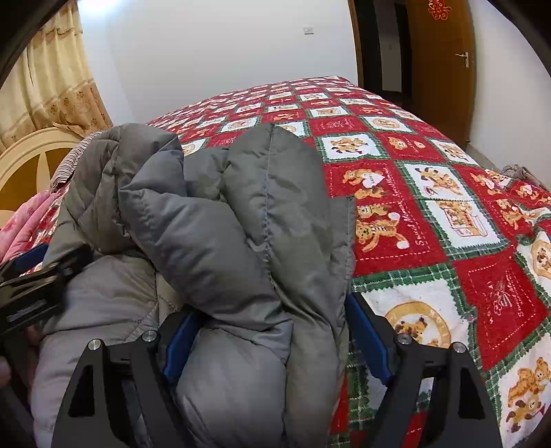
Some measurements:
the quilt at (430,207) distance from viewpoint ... 16 centimetres
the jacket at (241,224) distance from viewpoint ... 10 centimetres
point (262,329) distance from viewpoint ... 9 centimetres
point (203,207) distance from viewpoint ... 9 centimetres
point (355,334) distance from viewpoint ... 9 centimetres
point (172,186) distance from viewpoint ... 10 centimetres
